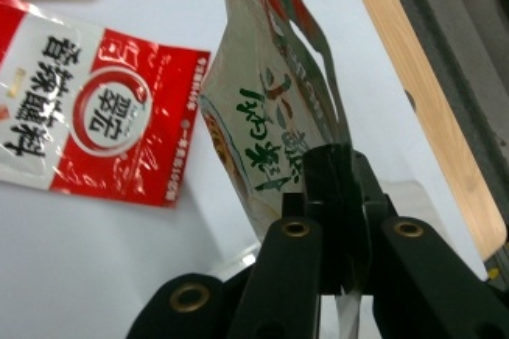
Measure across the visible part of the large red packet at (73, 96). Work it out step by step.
Actual size ≈ 15.3 cm
Opposite edges: (52, 188), (90, 25)
Size in the image = √((90 − 52)² + (188 − 25)²) = 167 px
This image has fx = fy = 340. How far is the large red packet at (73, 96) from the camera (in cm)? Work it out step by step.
Depth = focal length × actual size ÷ size in the image = 340 × 15.3 ÷ 167 = 31.1 cm
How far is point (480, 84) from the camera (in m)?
1.44
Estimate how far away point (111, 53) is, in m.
0.32
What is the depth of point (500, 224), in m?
0.50
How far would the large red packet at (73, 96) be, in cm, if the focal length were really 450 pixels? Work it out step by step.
Depth = focal length × actual size ÷ size in the image = 450 × 15.3 ÷ 167 = 41.2 cm
